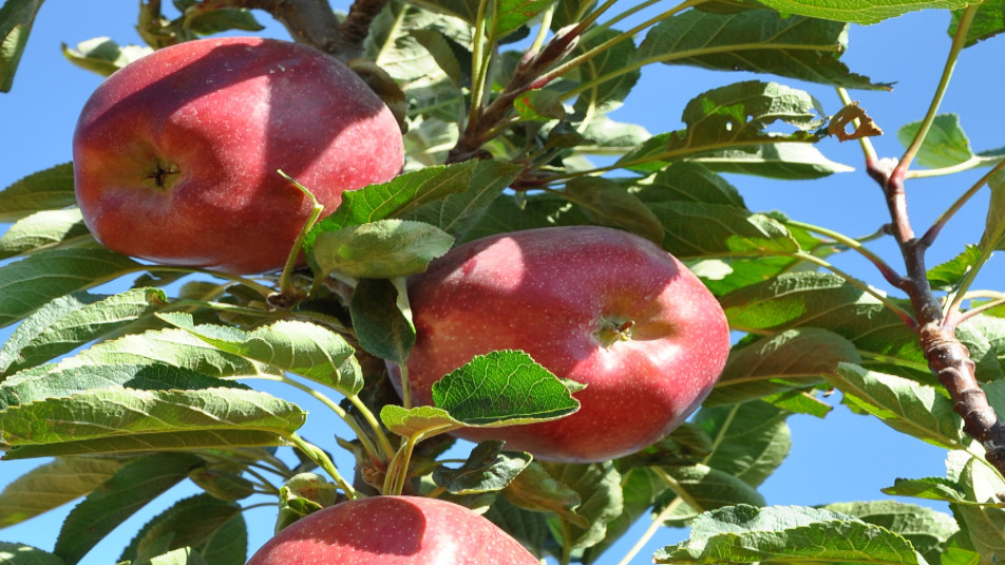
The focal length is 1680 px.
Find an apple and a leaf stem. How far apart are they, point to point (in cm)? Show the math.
Apple: pixel (225, 150), depth ≈ 36.0 cm
Leaf stem: pixel (624, 561), depth ≈ 46.9 cm
Difference in the image plane ≈ 14.3 cm
Depth difference = 46.9 - 36.0 = 10.9 cm
Total distance = sqrt(difference in the image plane^2 + depth difference^2) = sqrt(14.3^2 + 10.9^2) = 18.0 cm
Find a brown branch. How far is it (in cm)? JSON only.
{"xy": [509, 92], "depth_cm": 39.6}
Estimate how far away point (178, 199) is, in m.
0.366
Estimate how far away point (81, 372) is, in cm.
32.3
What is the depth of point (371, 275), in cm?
34.9
